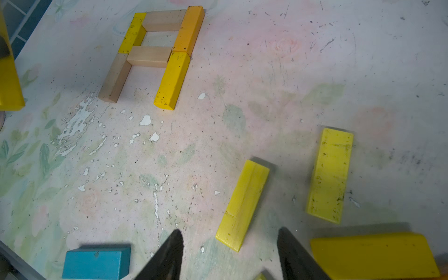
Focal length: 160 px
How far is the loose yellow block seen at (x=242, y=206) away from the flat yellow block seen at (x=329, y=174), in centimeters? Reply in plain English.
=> The real-world distance between the loose yellow block seen at (x=242, y=206) and the flat yellow block seen at (x=329, y=174) is approximately 9.7 cm.
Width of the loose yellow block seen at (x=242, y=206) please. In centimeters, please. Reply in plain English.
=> A grasp on the loose yellow block seen at (x=242, y=206) requires a jaw opening of about 2.9 cm.
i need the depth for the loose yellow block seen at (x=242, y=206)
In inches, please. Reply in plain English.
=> In this image, the depth of the loose yellow block seen at (x=242, y=206) is roughly 6.9 in.
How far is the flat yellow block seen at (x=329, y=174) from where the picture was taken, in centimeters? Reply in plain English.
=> The flat yellow block seen at (x=329, y=174) lies at roughly 16.5 cm from the camera.
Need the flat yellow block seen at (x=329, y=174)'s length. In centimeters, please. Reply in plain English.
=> The overall length of the flat yellow block seen at (x=329, y=174) works out to 9.0 cm.
